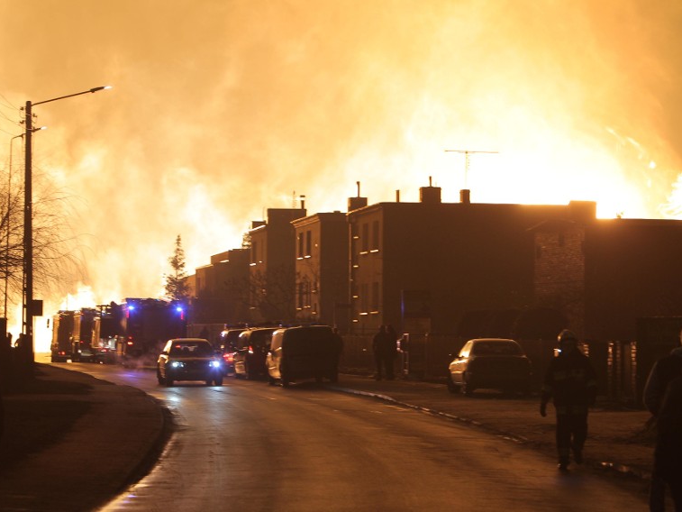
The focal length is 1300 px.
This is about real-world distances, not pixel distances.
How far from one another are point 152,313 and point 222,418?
34602 millimetres

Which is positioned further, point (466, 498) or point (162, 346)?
point (162, 346)

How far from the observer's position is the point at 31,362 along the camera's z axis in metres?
42.1

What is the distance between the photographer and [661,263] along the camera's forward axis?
6316 cm

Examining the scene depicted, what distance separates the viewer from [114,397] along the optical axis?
33.7 meters

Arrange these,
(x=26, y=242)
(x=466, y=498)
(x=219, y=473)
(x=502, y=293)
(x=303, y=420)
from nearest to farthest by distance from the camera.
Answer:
(x=466, y=498) → (x=219, y=473) → (x=303, y=420) → (x=26, y=242) → (x=502, y=293)

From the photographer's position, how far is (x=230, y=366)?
55216 millimetres

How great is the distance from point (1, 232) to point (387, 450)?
2024 centimetres

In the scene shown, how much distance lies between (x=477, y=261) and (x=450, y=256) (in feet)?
5.54

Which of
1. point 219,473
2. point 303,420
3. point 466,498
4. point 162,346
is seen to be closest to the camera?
point 466,498

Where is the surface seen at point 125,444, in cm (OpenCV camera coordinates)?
(-331, 290, 2000)

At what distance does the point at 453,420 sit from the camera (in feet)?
88.5

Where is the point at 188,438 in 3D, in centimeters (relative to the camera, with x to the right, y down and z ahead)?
(-260, 312, 2225)

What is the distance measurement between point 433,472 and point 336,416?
11256 mm

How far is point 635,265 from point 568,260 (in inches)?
132

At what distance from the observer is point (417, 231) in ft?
250

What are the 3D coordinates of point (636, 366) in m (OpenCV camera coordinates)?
(6.63, 2.48, 29.16)

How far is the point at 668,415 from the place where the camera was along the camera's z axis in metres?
8.20

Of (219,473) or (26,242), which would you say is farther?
(26,242)

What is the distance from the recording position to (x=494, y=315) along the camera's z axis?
51434mm

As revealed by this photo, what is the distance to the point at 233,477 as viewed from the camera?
52.9 feet

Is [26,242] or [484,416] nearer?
[484,416]

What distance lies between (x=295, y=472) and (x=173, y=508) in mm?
3637
